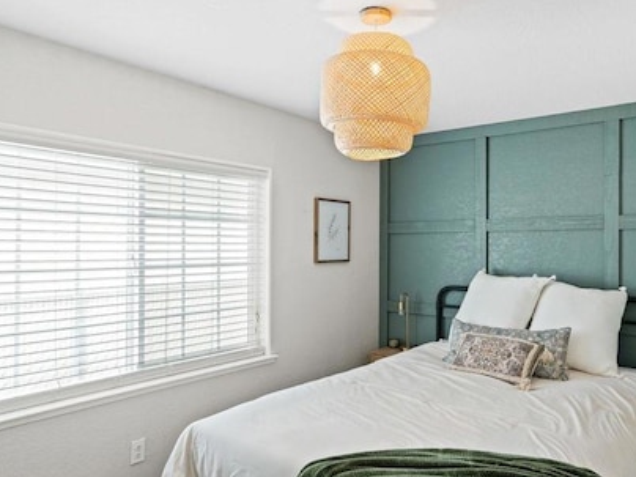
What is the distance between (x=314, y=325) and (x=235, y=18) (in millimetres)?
2307

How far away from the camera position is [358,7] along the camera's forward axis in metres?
2.10

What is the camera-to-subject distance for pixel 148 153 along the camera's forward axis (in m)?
3.01

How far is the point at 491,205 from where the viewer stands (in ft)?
12.4

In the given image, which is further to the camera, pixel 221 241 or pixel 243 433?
pixel 221 241

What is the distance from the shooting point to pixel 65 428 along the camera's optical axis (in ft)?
8.67

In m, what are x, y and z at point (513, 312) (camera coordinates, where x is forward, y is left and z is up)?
(3.16, -1.29, -0.49)

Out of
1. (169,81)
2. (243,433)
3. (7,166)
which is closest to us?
(243,433)

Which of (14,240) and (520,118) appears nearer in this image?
(14,240)

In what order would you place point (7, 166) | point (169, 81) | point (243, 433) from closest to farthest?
point (243, 433) < point (7, 166) < point (169, 81)

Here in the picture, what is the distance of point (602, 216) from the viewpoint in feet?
10.6

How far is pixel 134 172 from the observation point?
2998 mm

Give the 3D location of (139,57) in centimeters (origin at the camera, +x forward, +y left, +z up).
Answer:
(283, 90, 93)

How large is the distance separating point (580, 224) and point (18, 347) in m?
3.34

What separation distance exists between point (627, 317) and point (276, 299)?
7.83 ft

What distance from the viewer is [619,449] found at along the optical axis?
1.78 metres

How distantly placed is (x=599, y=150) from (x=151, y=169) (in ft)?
9.39

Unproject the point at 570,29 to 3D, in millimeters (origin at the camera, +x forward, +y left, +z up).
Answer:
(2166, -1134, 939)

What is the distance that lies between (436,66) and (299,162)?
55.5 inches

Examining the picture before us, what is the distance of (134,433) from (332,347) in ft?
5.27

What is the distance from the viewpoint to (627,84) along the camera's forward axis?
9.15 feet

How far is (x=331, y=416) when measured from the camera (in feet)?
7.24

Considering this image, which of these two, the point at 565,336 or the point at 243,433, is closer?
the point at 243,433
